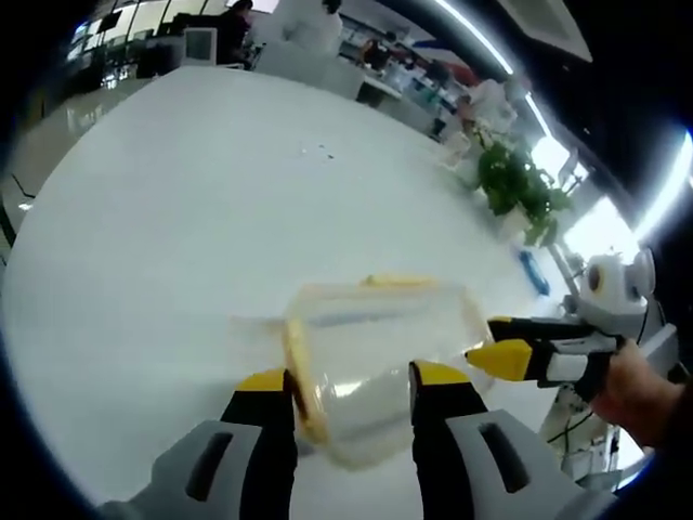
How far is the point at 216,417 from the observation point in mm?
108

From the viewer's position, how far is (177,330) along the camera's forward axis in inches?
5.03

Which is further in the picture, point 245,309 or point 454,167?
point 454,167

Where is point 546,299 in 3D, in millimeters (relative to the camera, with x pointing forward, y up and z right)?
(592, -140, 685)

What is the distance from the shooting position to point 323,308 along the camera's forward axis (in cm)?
18.8

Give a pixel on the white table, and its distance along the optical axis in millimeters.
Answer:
(184, 206), 187 millimeters

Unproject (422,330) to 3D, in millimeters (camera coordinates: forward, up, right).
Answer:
(194, -64, 63)

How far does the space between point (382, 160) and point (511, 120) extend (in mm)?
1435

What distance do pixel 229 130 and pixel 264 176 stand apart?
13.9cm

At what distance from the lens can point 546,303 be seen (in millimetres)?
569

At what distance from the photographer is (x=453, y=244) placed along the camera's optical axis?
15.93 inches

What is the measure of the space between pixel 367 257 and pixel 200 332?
0.638 ft

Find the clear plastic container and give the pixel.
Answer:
(379, 352)

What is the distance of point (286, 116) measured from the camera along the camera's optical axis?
0.412 m

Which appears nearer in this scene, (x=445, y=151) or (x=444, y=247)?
(x=444, y=247)

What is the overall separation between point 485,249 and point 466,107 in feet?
4.046

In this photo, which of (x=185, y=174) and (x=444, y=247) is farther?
(x=444, y=247)

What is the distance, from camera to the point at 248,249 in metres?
0.200

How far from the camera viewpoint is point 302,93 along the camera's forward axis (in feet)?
1.907

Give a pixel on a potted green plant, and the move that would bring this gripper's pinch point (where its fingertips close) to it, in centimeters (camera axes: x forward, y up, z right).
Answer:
(514, 186), offset (39.2, 26.1, 46.7)
